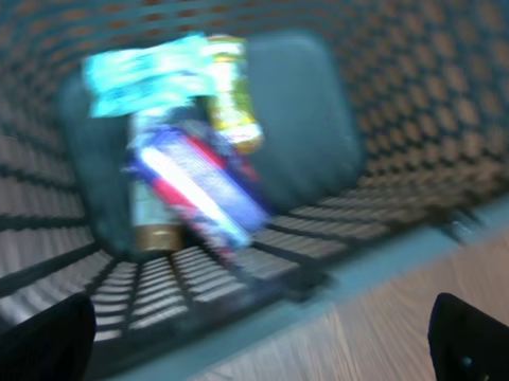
In a vertically flipped version of this photo, is the teal wipes pack on the left or right? Answer: left
Assuming x increases rightward, does the basket at column 418, row 107 have a larger x-coordinate than the image's centre pixel? Answer: yes
If the gripper visits the teal wipes pack and then comes home, is the outward part of the trip rightward as seen from the wrist camera? Answer: no
